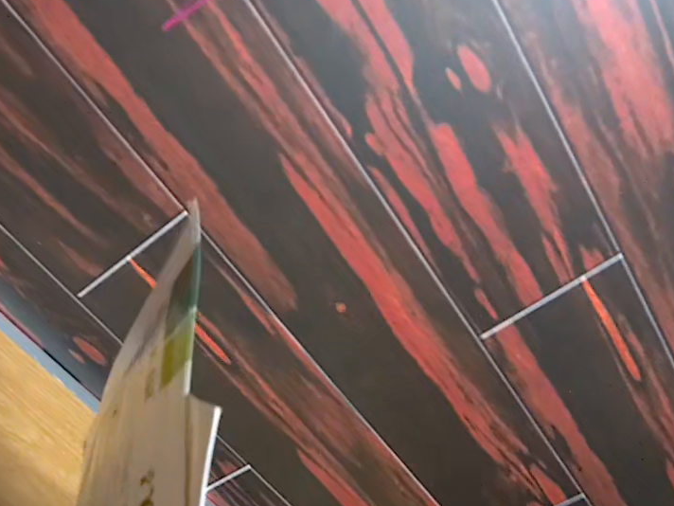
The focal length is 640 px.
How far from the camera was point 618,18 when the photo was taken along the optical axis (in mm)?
451

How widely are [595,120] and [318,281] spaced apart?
203 mm

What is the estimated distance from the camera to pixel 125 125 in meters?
0.403

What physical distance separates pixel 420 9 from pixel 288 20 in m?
0.079

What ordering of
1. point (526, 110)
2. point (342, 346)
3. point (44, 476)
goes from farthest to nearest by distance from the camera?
point (342, 346) > point (526, 110) > point (44, 476)

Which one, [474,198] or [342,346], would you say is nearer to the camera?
[474,198]

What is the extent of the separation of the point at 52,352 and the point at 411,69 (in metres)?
0.321

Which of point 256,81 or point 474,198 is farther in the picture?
point 474,198

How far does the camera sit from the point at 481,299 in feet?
1.753

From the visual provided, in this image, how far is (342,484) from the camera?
1.998 ft

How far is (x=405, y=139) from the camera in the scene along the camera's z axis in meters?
0.455

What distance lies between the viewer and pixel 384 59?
42.7 centimetres

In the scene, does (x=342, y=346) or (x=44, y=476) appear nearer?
(x=44, y=476)

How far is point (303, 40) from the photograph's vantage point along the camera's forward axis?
408mm

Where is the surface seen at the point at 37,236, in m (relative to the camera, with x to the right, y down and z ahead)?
(-0.217, -0.012, 0.426)

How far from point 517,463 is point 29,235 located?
1.559ft

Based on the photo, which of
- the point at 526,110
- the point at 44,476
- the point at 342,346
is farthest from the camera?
the point at 342,346

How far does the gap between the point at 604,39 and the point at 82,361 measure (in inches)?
16.26

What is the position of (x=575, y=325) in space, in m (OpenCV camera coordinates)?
(0.175, 0.056, 0.567)

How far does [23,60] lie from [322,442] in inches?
15.25

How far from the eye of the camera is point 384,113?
44.3 centimetres

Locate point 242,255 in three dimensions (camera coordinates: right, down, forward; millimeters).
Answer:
(-72, 2, 469)

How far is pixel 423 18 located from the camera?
1.379ft
